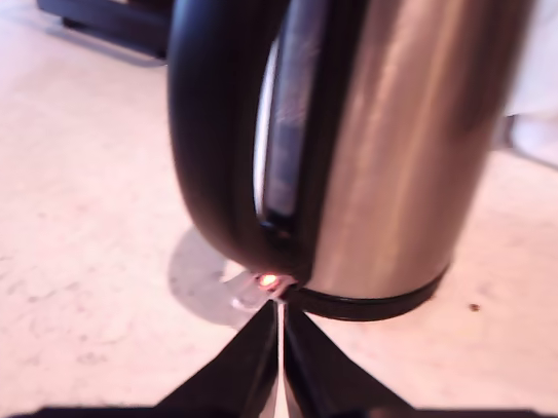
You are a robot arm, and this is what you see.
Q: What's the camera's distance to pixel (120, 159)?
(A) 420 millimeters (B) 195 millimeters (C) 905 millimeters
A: A
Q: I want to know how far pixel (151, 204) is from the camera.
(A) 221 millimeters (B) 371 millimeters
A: B
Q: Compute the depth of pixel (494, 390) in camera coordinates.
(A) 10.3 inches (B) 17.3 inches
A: A
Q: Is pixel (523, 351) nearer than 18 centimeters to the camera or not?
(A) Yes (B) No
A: B
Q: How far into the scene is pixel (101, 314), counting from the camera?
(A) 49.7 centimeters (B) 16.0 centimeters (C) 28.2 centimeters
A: C
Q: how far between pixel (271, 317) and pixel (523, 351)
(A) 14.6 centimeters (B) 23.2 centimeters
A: B
